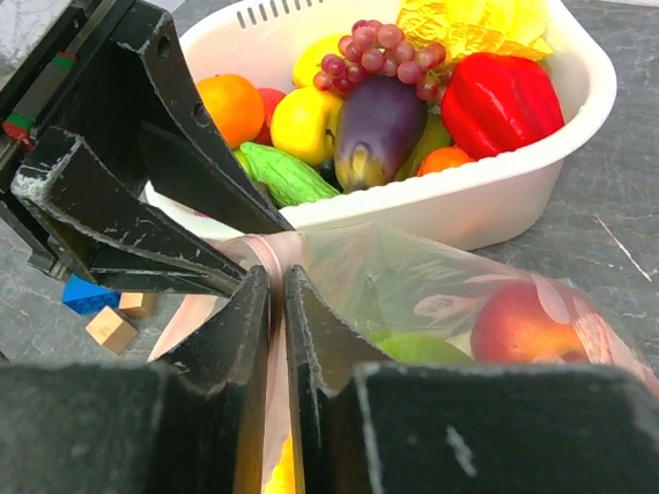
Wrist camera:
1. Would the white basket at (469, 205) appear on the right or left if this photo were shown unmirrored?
Right
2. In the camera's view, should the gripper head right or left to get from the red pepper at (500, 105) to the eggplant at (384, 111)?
Left
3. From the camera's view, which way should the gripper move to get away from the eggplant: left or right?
Left
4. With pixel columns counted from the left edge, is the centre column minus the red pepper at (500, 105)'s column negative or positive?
Negative
